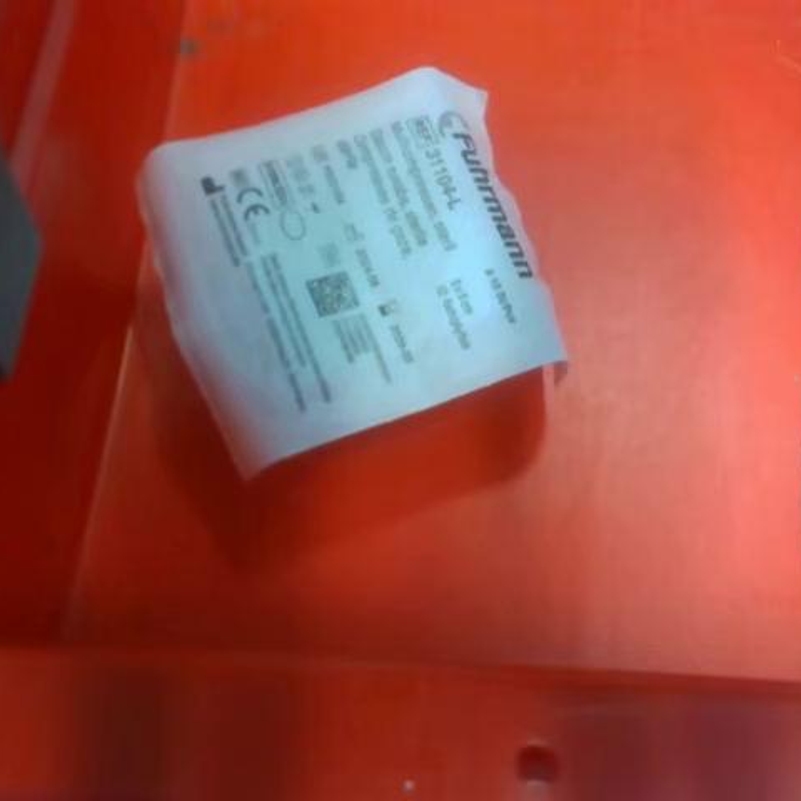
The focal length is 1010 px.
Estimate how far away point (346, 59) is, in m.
0.256
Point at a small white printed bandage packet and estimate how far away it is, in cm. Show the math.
Position in the image: (347, 261)
Opposite edges: (171, 322), (516, 209)
Size in the image = √((516 − 171)² + (322 − 209)²) = 363 px
Physical size ≈ 7.3 cm
Depth = focal length × physical size ÷ size in the image = 1010 × 7.3 ÷ 363 = 20.3 cm
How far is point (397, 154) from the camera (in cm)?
20.4
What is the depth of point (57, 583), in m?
0.187
